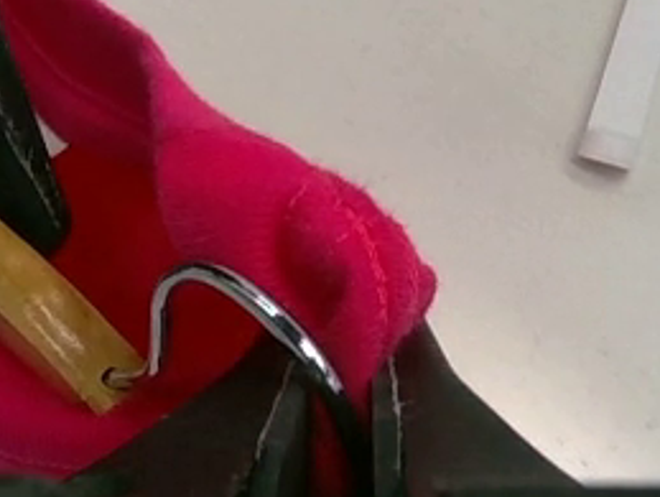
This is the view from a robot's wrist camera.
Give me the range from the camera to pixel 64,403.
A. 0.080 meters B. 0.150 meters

B. 0.150 meters

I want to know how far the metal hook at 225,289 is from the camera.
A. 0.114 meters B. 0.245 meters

A. 0.114 meters

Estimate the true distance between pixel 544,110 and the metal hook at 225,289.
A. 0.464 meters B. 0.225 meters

A. 0.464 meters

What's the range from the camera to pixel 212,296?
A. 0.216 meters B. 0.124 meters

B. 0.124 meters

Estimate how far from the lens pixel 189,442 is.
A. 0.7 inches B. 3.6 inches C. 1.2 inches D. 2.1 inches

B. 3.6 inches

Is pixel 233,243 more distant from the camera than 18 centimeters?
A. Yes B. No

B. No

